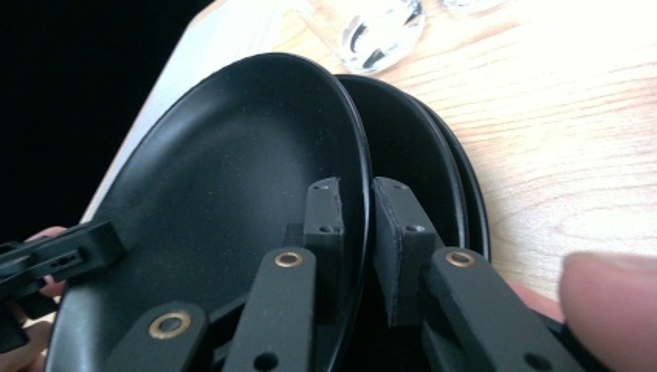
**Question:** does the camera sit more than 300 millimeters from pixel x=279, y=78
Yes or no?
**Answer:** No.

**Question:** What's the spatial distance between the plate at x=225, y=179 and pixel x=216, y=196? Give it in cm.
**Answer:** 1.2

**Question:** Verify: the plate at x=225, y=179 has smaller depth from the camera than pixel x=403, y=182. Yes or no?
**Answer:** No.

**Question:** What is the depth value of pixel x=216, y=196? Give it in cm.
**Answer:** 20.1

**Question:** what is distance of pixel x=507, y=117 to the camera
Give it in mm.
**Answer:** 153

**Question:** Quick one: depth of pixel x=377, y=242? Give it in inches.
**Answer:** 3.5

